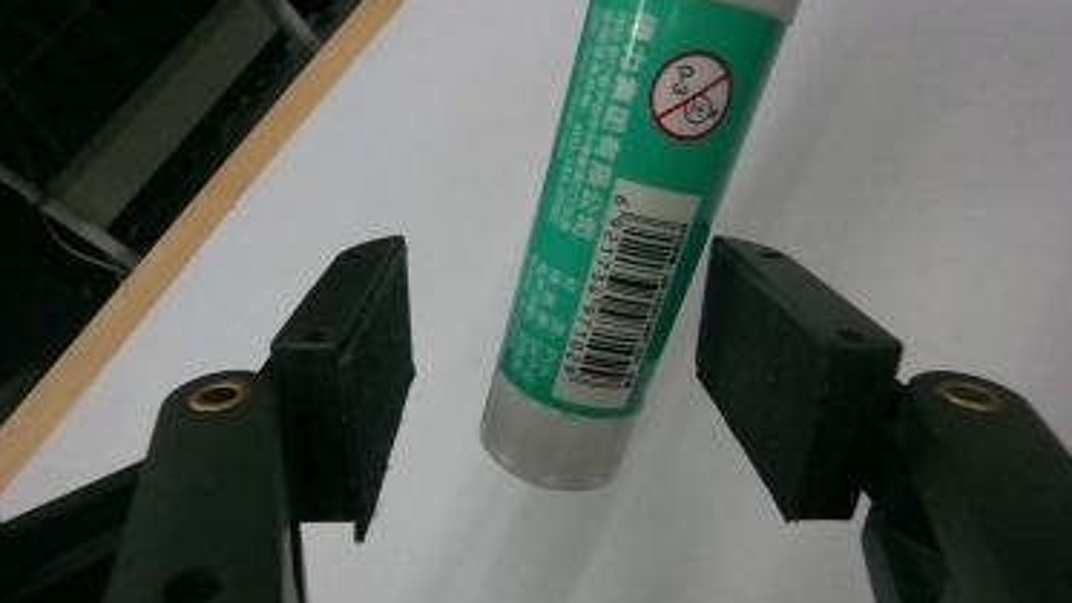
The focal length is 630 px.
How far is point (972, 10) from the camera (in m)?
0.21
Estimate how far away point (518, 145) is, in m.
0.29
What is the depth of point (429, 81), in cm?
35.3
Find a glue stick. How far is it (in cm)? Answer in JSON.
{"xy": [633, 228], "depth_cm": 9.1}
